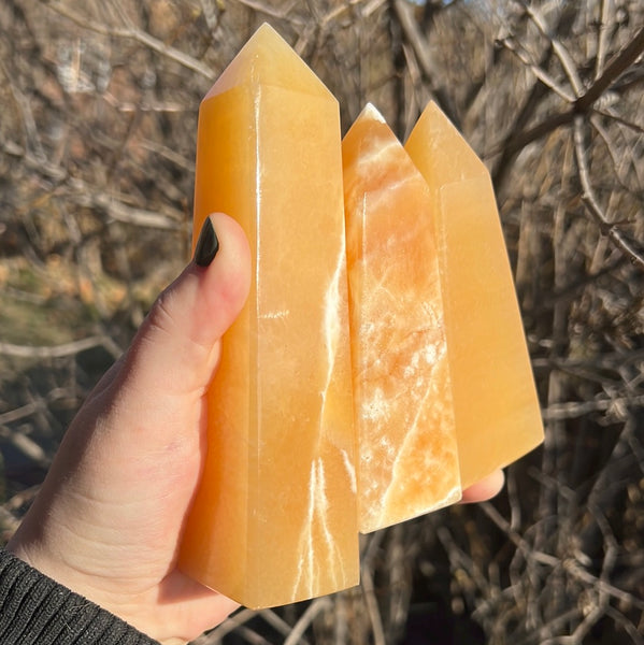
**Question:** So how far away from us is the orange calcite tower near (277, 343) in this picture (millimeters)? No need to be exact.
**Answer:** 283

**Question:** What's the biggest dimension of the orange calcite tower near (277, 343) (millimeters)? No need to be exact.
**Answer:** 170

